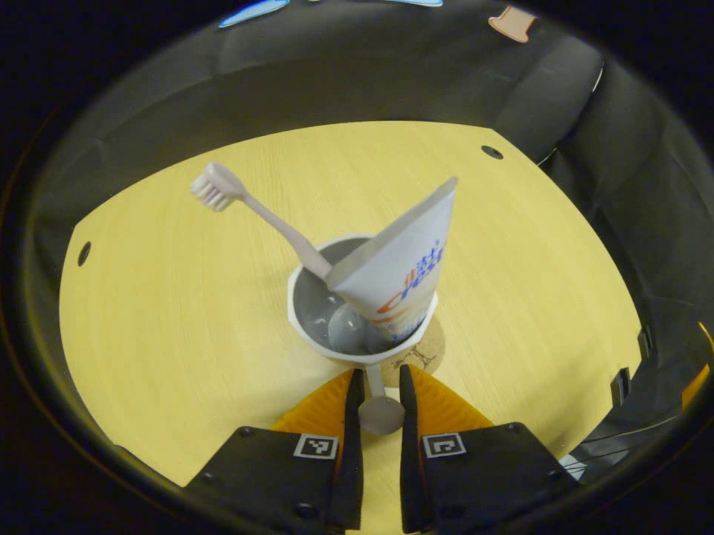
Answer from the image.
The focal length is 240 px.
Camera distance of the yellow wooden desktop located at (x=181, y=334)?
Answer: I'd say 221 mm.
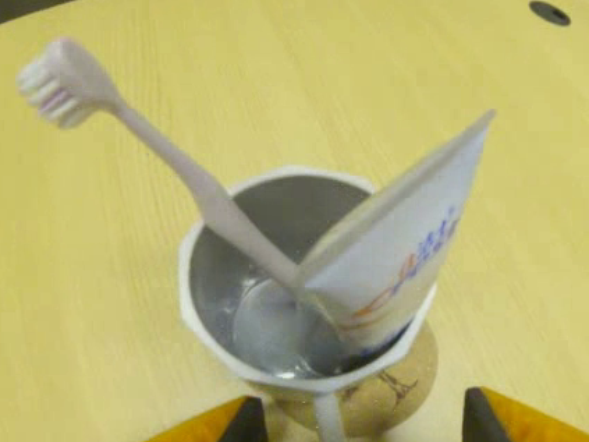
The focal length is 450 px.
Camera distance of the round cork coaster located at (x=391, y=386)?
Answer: I'd say 236 mm.
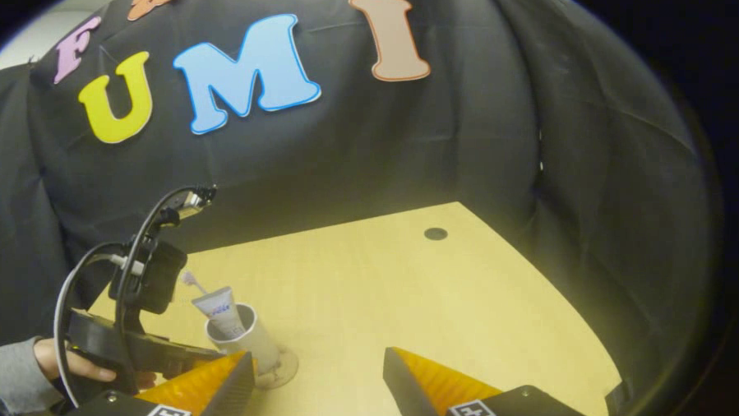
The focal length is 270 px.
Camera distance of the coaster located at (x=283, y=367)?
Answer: I'd say 289 mm.
